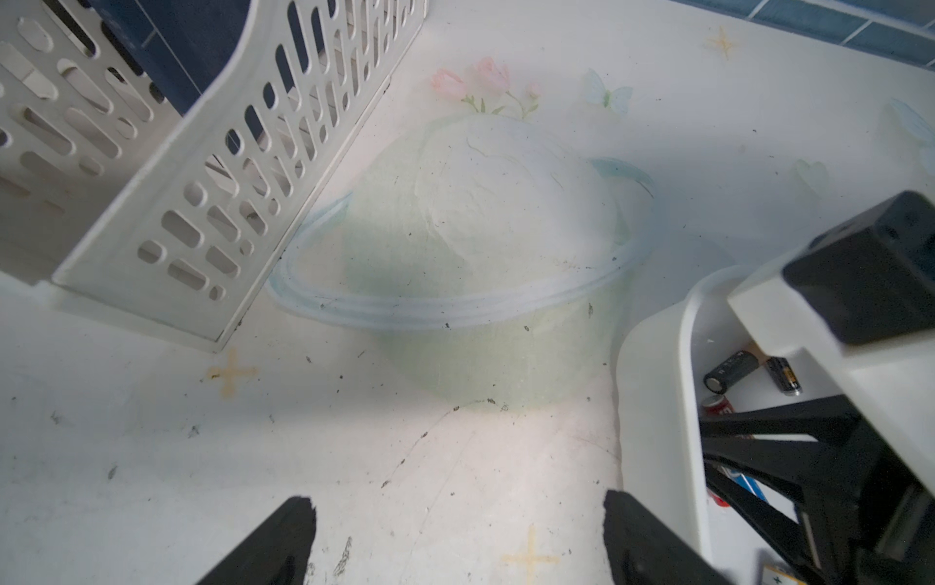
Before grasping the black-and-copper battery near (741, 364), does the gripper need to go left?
nope

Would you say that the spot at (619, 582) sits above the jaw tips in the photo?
nope

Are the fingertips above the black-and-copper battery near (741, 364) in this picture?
nope

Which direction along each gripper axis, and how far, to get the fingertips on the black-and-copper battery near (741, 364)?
right: 0.181 m, down: 0.036 m, forward: 0.109 m

